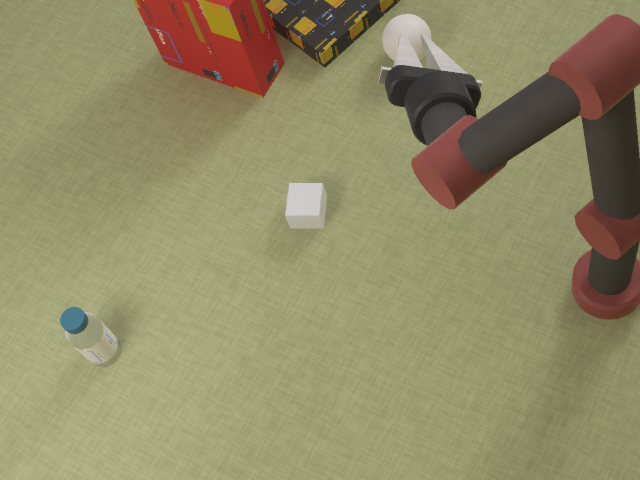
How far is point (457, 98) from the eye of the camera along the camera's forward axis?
3.330ft

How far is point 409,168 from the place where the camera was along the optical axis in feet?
4.368

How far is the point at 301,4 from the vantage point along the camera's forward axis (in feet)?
4.759

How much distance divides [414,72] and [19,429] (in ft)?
2.159

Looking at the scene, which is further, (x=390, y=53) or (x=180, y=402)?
(x=390, y=53)

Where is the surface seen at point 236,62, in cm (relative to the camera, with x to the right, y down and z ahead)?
(-11.4, -24.2, 137.2)

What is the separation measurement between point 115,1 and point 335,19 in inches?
14.51

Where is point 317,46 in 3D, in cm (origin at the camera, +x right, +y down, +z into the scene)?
(-0.4, -27.1, 141.0)

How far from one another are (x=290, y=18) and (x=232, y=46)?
0.463 ft

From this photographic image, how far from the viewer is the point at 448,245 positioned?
1270 millimetres

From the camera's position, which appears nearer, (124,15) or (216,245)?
(216,245)

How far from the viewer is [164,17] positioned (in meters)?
1.360

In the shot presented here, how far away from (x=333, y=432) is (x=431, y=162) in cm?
39.1

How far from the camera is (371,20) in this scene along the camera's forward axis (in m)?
1.441

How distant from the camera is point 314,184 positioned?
1.304 m

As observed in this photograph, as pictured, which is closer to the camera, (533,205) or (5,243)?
(533,205)

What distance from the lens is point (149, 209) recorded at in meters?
1.373
